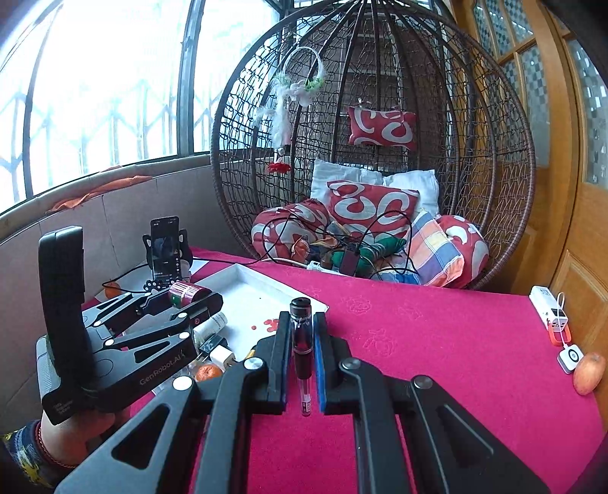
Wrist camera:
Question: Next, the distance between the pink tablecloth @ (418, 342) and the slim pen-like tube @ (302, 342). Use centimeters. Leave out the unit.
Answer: 34.5

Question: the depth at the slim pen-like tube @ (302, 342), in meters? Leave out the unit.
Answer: 0.106

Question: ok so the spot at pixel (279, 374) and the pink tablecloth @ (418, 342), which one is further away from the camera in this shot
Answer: pink tablecloth @ (418, 342)

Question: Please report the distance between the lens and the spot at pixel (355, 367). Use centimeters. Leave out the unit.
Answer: 7.3

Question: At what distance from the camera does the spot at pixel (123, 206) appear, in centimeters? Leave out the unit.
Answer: 49.4

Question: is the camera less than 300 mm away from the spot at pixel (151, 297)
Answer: Yes.

